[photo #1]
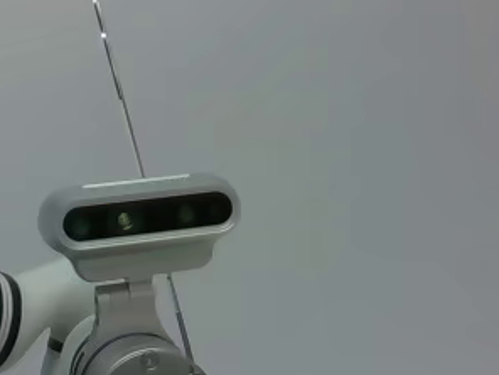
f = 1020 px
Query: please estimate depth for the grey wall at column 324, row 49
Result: Approx. 93.7 cm
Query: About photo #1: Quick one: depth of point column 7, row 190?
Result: Approx. 88.6 cm
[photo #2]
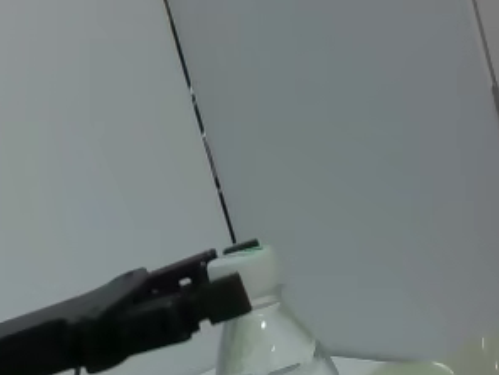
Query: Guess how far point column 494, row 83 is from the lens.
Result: Approx. 69.8 cm
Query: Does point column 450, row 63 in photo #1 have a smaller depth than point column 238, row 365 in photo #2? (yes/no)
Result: No
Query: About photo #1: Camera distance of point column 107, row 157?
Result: Approx. 90.2 cm
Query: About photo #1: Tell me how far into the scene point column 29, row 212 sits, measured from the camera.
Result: Approx. 88.9 cm
